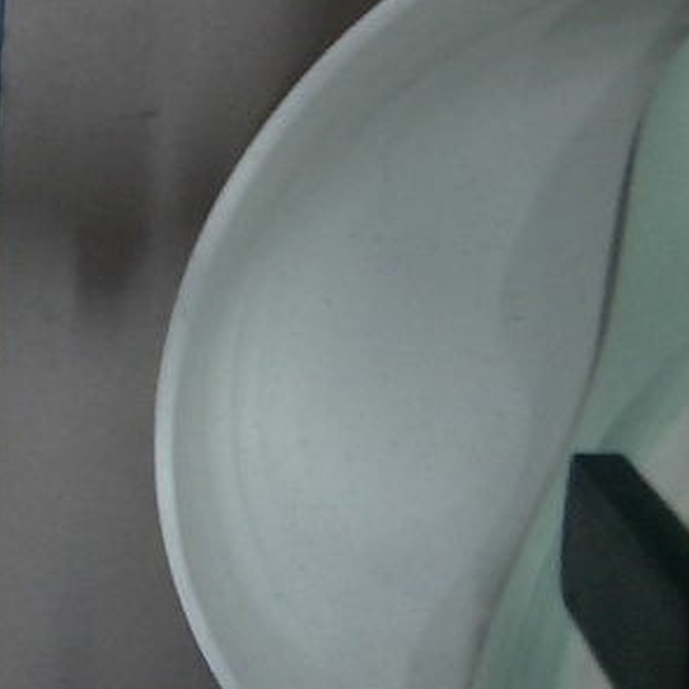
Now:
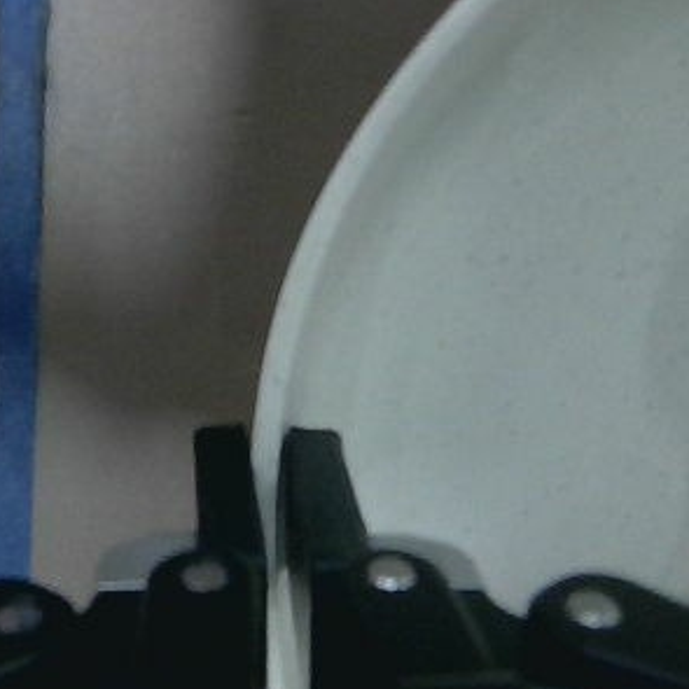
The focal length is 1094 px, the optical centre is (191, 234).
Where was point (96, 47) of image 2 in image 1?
[38, 62]
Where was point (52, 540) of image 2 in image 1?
out of view
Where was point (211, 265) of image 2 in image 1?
[123, 231]
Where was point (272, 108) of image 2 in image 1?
[170, 112]
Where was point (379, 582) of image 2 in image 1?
on the gripper
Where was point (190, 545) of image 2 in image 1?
on the gripper
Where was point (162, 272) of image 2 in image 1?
[86, 235]
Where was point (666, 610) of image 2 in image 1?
on the gripper
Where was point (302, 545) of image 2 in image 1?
on the gripper
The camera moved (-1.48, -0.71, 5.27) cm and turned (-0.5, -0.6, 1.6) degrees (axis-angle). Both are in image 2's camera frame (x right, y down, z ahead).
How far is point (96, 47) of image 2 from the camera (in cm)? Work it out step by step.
Match in image 1: (38, 62)
Lens distortion: small
Without the rotation = (38, 62) rotated by (0.5, 0.6, -1.6) degrees = (45, 57)
Shift in x = 45 - 96 = -51 px
Pixels from centre = 45 - 191 = -146 px
Depth = (focal length * move right - pixels from centre * move ahead) / shift = (1094 * (-1.48) - (-146) * 5.27) / (-51) = (-1619.12 - (-769.42)) / (-51) = -849.7 / (-51) = 16.7 cm
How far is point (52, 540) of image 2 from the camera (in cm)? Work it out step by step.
Match in image 1: out of view, so can't triangulate
Depth by eye ≈ 18.9 cm
